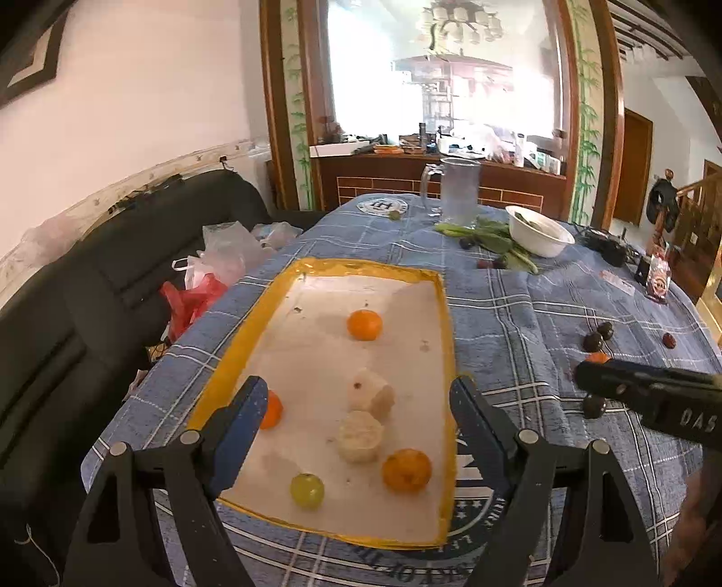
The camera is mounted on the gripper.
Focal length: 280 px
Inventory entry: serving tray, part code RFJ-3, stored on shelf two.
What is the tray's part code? RFJ-3
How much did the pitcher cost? The photo can't tell me what the pitcher cost.
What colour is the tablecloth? The tablecloth is blue with pale plaid lines.
Can you tell how far the spot at pixel (x=267, y=191) is from the camera? 1608 millimeters
How far is the spot at pixel (x=435, y=489) from where the picture was taken? 161 millimeters
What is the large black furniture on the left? A black sofa
